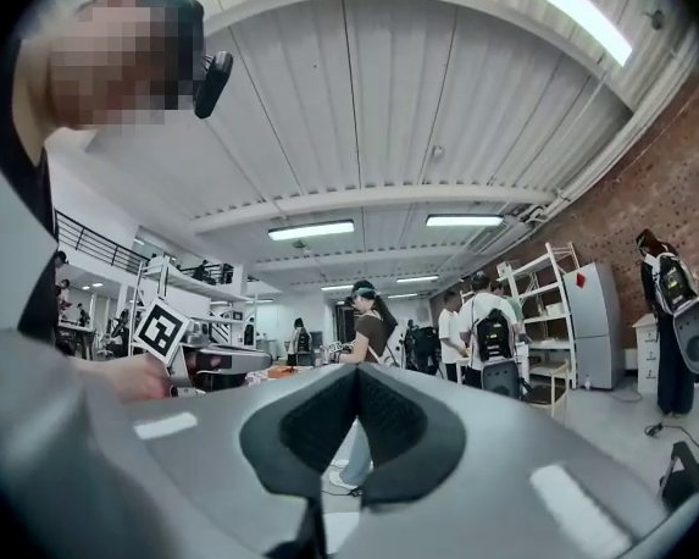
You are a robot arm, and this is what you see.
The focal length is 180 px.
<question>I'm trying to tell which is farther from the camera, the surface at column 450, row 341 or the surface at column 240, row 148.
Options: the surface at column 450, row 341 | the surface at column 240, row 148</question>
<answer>the surface at column 450, row 341</answer>
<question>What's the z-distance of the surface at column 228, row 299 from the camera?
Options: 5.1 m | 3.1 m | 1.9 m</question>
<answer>3.1 m</answer>
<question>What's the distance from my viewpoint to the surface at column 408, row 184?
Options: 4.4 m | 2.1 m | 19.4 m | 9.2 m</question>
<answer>2.1 m</answer>
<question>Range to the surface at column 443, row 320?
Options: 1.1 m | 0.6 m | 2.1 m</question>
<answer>2.1 m</answer>
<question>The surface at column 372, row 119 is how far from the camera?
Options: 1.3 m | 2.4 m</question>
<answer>1.3 m</answer>
